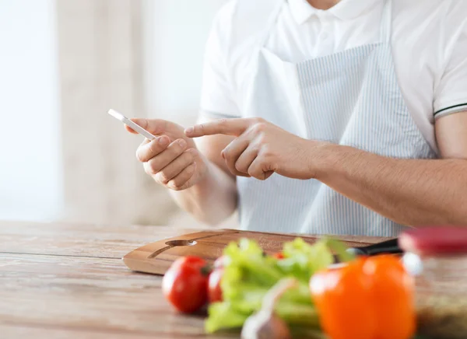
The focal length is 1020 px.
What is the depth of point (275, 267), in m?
1.15
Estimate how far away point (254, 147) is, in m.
1.55
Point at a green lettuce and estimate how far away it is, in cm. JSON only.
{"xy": [264, 277], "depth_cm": 113.1}
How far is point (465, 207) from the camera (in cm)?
154.6
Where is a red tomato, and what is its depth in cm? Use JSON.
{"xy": [187, 284], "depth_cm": 120.8}
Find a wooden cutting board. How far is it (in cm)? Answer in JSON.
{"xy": [207, 248], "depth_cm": 148.9}
